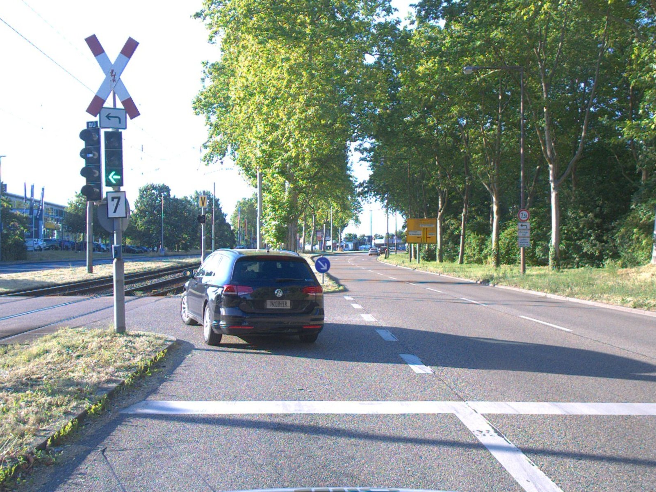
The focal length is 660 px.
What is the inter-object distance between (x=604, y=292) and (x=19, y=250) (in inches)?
2531

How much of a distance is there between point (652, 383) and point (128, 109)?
8.15 metres

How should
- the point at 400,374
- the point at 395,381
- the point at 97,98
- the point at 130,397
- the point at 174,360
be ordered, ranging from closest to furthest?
the point at 130,397 < the point at 395,381 < the point at 400,374 < the point at 174,360 < the point at 97,98

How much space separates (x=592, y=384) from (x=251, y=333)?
442cm

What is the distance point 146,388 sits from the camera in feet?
23.1

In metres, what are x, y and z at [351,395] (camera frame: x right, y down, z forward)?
(0.25, 1.49, 6.93)

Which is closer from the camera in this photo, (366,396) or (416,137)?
(366,396)

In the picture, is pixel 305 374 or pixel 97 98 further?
pixel 97 98

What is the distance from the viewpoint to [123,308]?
1644 centimetres

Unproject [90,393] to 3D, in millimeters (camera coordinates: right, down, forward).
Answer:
(-2289, 1355, 6343)

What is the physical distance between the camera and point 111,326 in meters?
12.5

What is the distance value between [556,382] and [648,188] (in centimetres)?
2739

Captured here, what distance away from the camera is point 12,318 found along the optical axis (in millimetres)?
14077

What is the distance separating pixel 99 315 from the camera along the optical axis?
14649 millimetres

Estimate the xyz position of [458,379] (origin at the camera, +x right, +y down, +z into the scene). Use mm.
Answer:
(1551, 1505, 7888)

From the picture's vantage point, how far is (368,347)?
34.0 feet

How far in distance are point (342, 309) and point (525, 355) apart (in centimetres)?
738

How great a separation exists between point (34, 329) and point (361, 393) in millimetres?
7559

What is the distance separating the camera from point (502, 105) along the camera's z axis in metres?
47.8

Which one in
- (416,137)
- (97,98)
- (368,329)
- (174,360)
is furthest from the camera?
(416,137)

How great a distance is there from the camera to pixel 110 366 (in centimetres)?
758

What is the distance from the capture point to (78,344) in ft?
29.8

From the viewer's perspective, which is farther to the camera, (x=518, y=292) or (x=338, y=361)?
(x=518, y=292)
